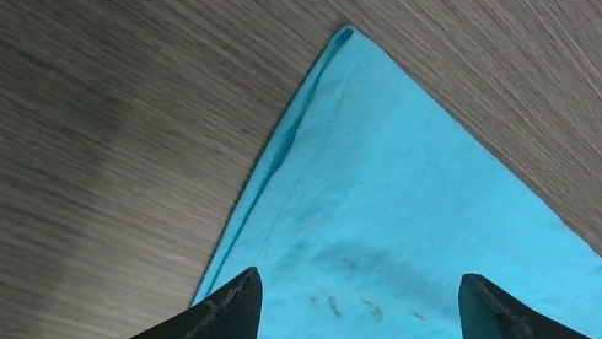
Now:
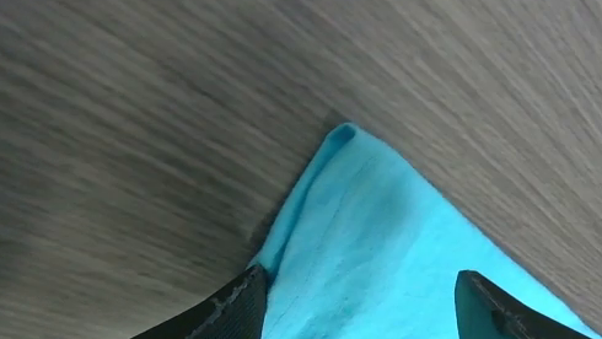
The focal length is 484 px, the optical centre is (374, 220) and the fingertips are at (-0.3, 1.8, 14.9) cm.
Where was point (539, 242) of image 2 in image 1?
[519, 142]
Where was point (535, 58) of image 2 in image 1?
out of view
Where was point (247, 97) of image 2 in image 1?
[279, 2]
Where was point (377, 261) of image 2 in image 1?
[377, 142]
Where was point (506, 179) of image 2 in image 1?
[485, 83]
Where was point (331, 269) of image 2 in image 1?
[339, 147]
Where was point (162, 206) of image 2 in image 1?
[220, 83]
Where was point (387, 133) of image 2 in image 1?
[384, 36]
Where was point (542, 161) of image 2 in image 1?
[515, 69]
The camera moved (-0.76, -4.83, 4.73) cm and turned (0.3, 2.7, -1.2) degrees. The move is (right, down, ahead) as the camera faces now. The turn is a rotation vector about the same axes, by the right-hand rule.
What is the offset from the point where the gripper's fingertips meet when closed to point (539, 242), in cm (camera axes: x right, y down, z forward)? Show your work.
Match in image 1: (519, 142)
Lens distortion: small
Without the rotation = (519, 142) rotated by (-0.3, -2.7, 1.2) degrees = (496, 148)
Shift in y = 148 - 242 = -94 px
Pixels from centre = 148 - 220 = -72 px
Depth = (focal length * move down - pixels from centre * move ahead) / shift = (484 * (-4.83) - (-72) * 4.73) / (-94) = (-2337.72 - (-340.56)) / (-94) = -1997.16 / (-94) = 21.2 cm
Right of the camera = (x - centre x) * depth / focal length = (539 - 374) * 21.2 / 484 = 7.2 cm
Down from the camera = (y - centre y) * depth / focal length = (242 - 220) * 21.2 / 484 = 1.0 cm
Offset = (right, down, depth) - fingertips = (7.2, 1.0, 21.2) - (-0.3, 1.8, 14.9) = (7.5, -0.8, 6.3) cm
Between the fingers? no
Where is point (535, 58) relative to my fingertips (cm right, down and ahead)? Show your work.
Match in image 1: out of view, so can't triangulate
Depth by eye ~ 17.5 cm
Right of the camera = (x - centre x) * depth / focal length = (535 - 374) * 17.5 / 484 = 5.8 cm
Down from the camera = (y - centre y) * depth / focal length = (58 - 220) * 17.5 / 484 = -5.9 cm
Offset = (right, down, depth) - fingertips = (5.8, -5.9, 17.5) - (-0.3, 1.8, 14.9) = (6.1, -7.7, 2.6) cm
Between the fingers? no
